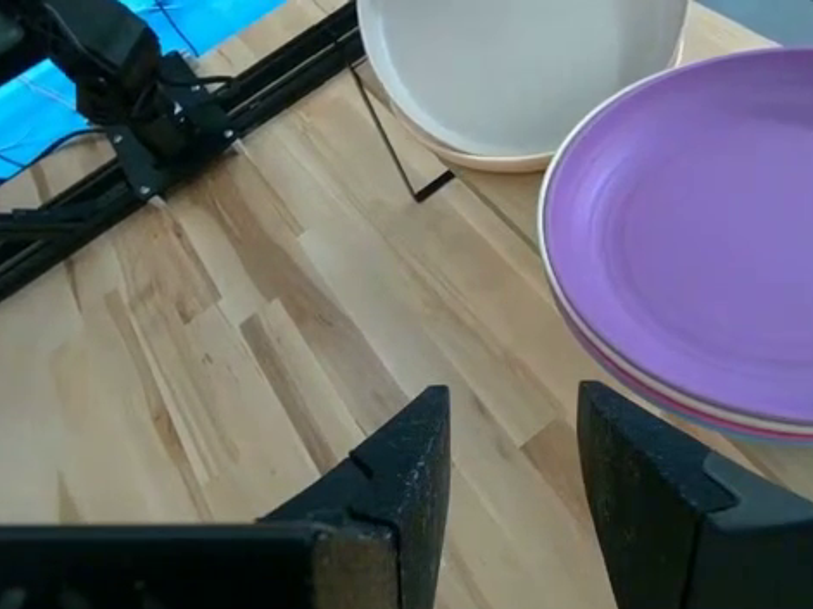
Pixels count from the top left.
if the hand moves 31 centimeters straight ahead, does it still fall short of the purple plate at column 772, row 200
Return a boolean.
False

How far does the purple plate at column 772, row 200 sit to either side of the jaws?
It's 0.131 meters right.

